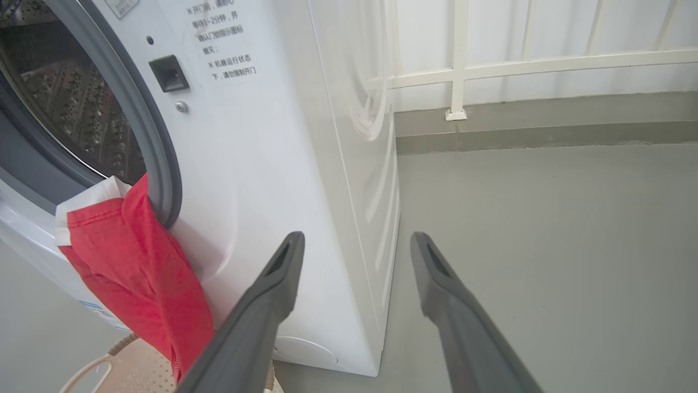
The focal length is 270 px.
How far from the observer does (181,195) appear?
27.7 centimetres

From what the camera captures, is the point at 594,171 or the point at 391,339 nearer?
the point at 391,339

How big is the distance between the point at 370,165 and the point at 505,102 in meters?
1.074

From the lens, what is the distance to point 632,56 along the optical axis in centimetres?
82.2

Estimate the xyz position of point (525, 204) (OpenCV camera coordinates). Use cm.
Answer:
(48.0, -3.6, 71.4)

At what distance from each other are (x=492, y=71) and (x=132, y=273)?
1.171 meters

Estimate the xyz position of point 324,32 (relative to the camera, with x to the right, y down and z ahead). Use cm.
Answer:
(-1.7, -13.8, 19.7)

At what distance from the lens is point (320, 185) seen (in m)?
0.204

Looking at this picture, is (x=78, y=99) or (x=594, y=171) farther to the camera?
(x=594, y=171)

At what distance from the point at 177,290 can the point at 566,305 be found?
63.2 centimetres

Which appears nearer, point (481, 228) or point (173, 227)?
point (173, 227)

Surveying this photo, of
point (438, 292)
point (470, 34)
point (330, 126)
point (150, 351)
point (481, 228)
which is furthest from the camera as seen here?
point (470, 34)

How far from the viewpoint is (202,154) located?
23.0cm

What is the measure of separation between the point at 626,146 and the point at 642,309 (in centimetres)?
69.1

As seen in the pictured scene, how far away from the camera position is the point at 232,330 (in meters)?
0.067

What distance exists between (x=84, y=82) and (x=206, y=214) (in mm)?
519

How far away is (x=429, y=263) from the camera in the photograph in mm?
88

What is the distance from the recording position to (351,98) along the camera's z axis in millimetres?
274

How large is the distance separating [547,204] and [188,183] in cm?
81.6

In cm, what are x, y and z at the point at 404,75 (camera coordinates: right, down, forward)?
(22.2, -56.2, 104.8)

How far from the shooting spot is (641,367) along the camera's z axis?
1.241ft

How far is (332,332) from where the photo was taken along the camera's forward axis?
351mm

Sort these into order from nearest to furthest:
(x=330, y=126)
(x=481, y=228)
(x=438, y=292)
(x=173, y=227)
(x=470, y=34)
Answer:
(x=438, y=292) → (x=330, y=126) → (x=173, y=227) → (x=481, y=228) → (x=470, y=34)
